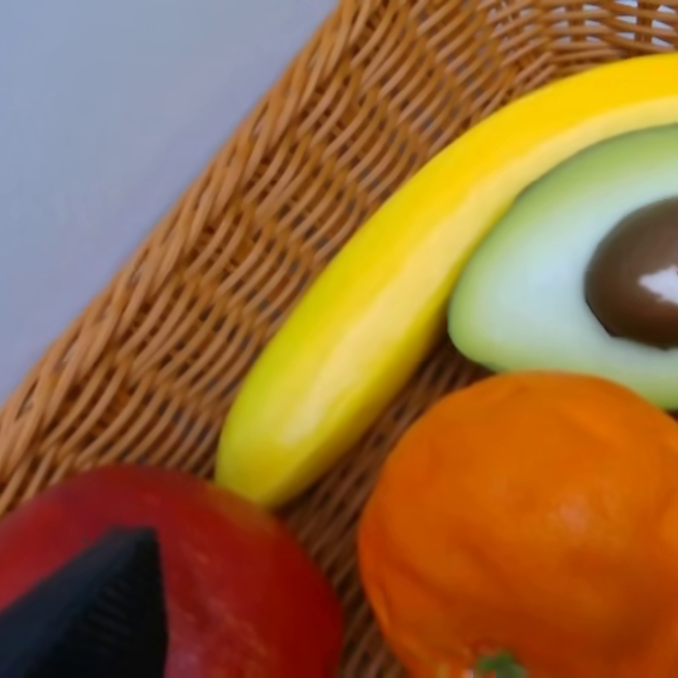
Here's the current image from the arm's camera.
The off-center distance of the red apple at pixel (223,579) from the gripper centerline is 0.036 m left.
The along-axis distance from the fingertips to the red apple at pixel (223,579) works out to 0.019 m.
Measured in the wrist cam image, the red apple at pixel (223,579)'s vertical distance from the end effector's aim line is 0.019 m down.
